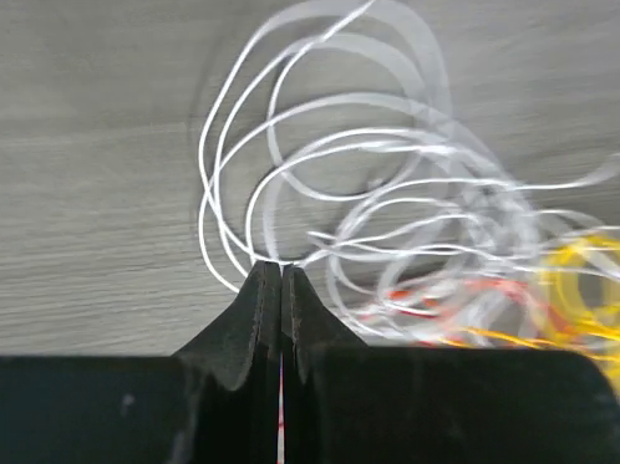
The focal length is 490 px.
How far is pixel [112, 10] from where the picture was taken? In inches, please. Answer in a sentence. I'd estimate 6.6 inches.
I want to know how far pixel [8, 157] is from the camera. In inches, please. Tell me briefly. Depth: 7.3 inches.
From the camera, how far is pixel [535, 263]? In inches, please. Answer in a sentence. The camera is 10.1 inches from pixel [535, 263].
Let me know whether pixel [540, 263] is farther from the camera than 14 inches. No
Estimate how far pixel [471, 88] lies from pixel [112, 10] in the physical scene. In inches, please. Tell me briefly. Estimated: 5.7 inches.
